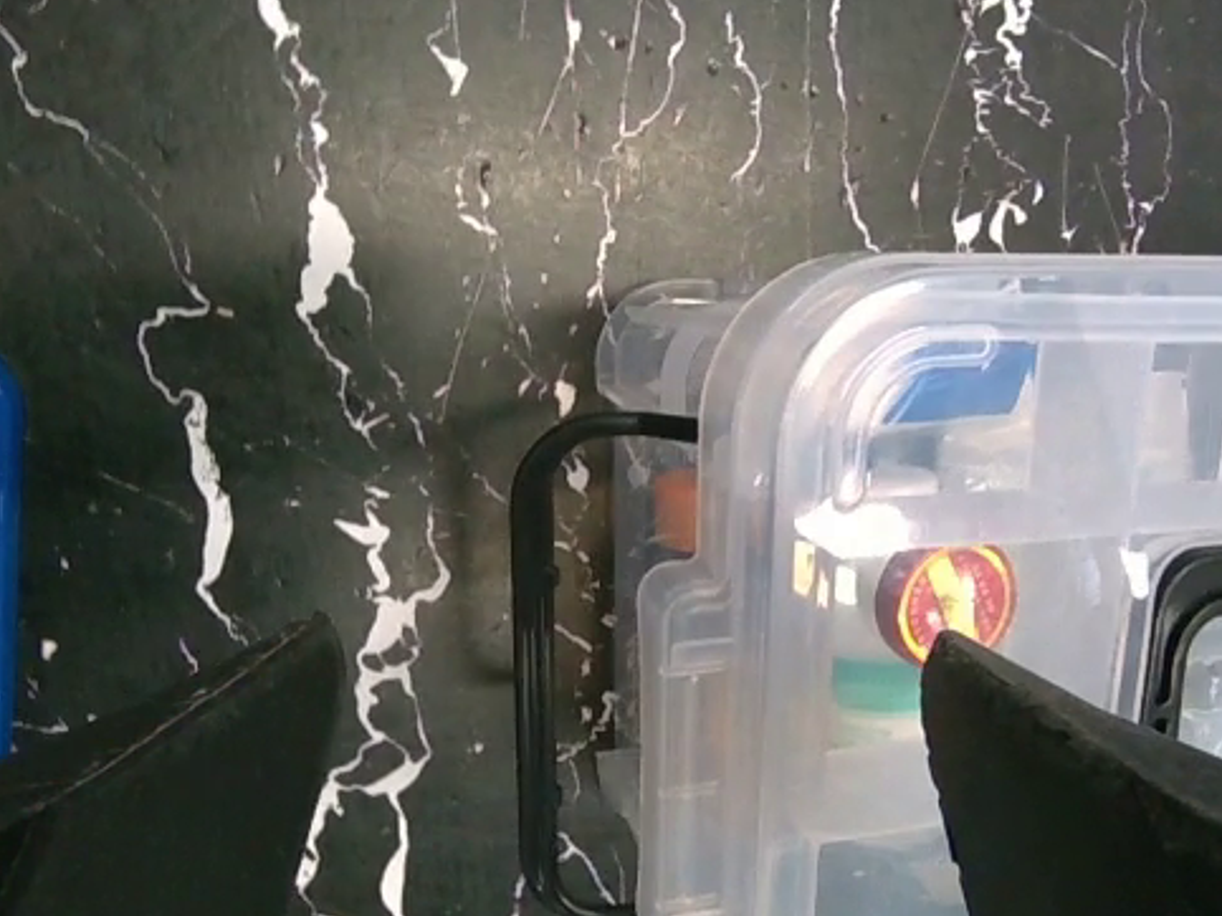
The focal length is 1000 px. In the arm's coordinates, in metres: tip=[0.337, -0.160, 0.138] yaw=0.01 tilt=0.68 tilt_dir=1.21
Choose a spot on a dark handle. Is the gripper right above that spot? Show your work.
Dark handle: pixel (1215, 580)
Where the gripper would land: (503, 488)
Error right in the image ~ 0.098 m
Error up in the image ~ 0.006 m (as if seen from straight overhead; perspective puts the point's pixel below the landing spot)
Image right, in the arm's axes = (cos(yaw), sin(yaw)) = (cos(0.01), sin(0.01)) = (1.000, 0.010)
Image up, in the arm's axes = (-sin(yaw), cos(yaw)) = (-0.010, 1.000)
Move = error right * image right + error up * image up = 0.098 * (1.000, 0.010) + 0.006 * (-0.010, 1.000) = (0.098, 0.007) m
Target = tip + move = (0.337, -0.160) + (0.098, 0.007) = (0.435, -0.153) m
Length of the move = sqrt(0.098**2 + 0.007**2) = 0.098 m
Lined up (within 0.02 m)? 0.098 >= 0.02, so no
